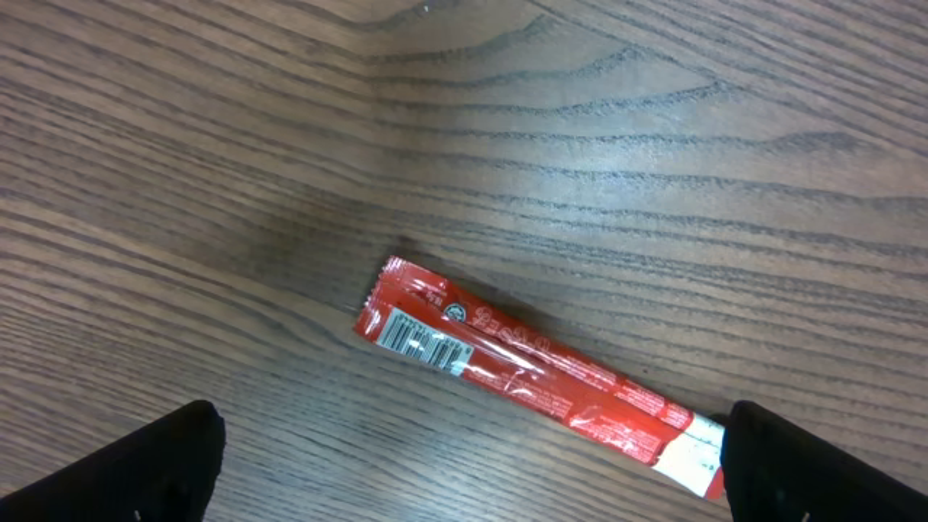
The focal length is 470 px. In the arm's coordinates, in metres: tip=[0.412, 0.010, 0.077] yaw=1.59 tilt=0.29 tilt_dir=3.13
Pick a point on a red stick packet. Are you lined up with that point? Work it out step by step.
Red stick packet: at (403, 325)
Spot straight below the gripper: (461, 323)
Offset right in the picture ~ -0.021 m
Offset up in the picture ~ -0.002 m
Picture right, in the arm's axes = (cos(yaw), sin(yaw)) = (cos(1.59), sin(1.59)) = (-0.019, 1.000)
Picture up, in the arm's axes = (-sin(yaw), cos(yaw)) = (-1.000, -0.019)
Move = offset right * picture right + offset up * picture up = -0.021 * (-0.019, 1.000) + (-0.002) * (-1.000, -0.019) = (0.002, -0.021) m
Target = tip + move = (0.412, 0.010) + (0.002, -0.021) = (0.414, -0.011) m
Distance to move = sqrt(0.002**2 + (-0.021)**2) = 0.021 m
Lined up (within 0.02 m)? 0.021 >= 0.02, so no
